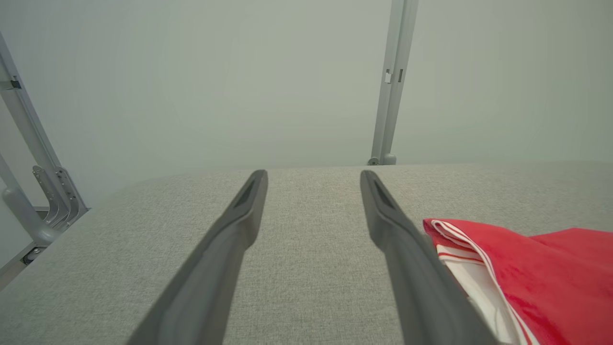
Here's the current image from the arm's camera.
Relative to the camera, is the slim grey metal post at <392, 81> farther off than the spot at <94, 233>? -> yes
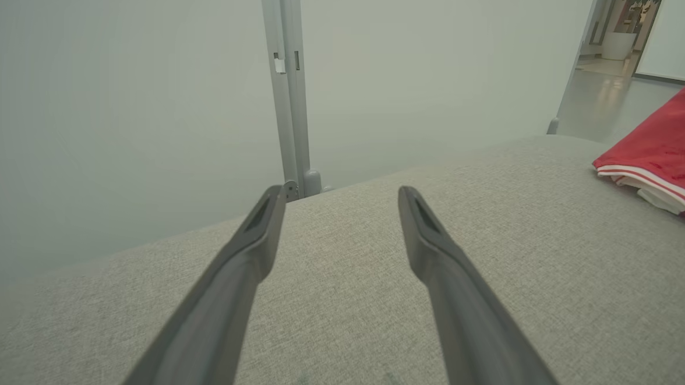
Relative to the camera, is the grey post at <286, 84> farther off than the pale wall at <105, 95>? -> yes
